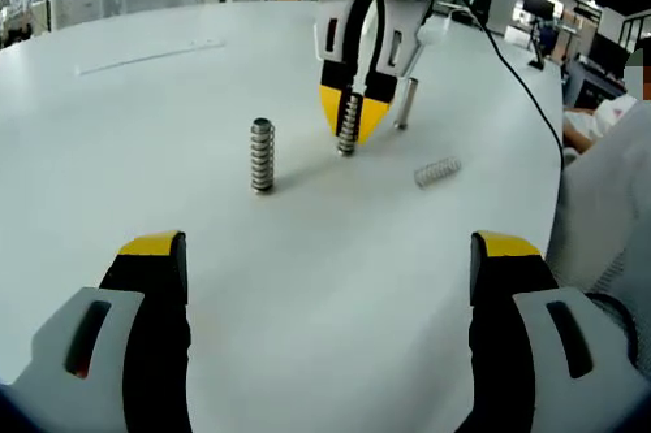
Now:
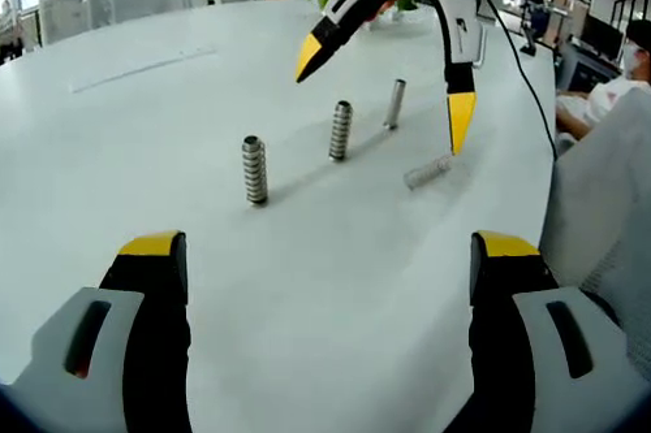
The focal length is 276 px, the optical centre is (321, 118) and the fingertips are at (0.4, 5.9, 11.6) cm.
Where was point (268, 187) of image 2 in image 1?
[275, 175]
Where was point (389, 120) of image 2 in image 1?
[400, 119]
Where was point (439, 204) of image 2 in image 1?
[447, 204]
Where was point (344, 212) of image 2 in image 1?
[350, 206]
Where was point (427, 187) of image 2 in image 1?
[435, 185]
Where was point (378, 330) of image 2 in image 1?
[382, 330]
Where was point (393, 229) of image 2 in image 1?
[399, 226]
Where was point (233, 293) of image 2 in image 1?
[234, 283]
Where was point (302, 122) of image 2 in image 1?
[311, 115]
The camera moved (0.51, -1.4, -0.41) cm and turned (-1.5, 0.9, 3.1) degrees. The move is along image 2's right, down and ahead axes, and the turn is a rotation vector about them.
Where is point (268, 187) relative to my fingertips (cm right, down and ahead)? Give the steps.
Match in image 1: (275, 175)
Lens distortion: small
With the camera's turn undone = (275, 175) rotated by (1.5, -0.9, -3.1) degrees = (274, 170)
Shift in y = 170 - 187 = -17 px
Pixels from centre = 170 - 118 = 52 px
Depth = (focal length · move down - pixels from centre · move ahead) / shift = (276 · (-1.4) - 52 · (-0.41)) / (-17) = (-386.4 - (-21.32)) / (-17) = -365.08 / (-17) = 21.5 cm
Right of the camera ≈ -4.2 cm
Down from the camera ≈ 5.6 cm
From the fingertips = (right, down, depth) - fingertips = (-4.2, 5.6, 21.5) - (0.4, 5.9, 11.6) = (-4.6, -0.3, 9.9) cm
Between the fingers? no
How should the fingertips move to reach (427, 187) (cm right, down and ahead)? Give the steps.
Match in image 1: (435, 185)
Lens distortion: small
With the camera's turn undone = (435, 185) rotated by (1.5, -0.9, -3.1) degrees = (433, 171)
Shift in y = 171 - 187 = -16 px
Pixels from centre = 171 - 118 = 53 px
Depth = (focal length · move down - pixels from centre · move ahead) / shift = (276 · (-1.4) - 53 · (-0.41)) / (-16) = (-386.4 - (-21.73)) / (-16) = -364.67 / (-16) = 22.8 cm
Right of the camera ≈ 9.4 cm
Down from the camera ≈ 6.1 cm
From the fingertips = (right, down, depth) - fingertips = (9.4, 6.1, 22.8) - (0.4, 5.9, 11.6) = (9.0, 0.2, 11.2) cm
Between the fingers? no
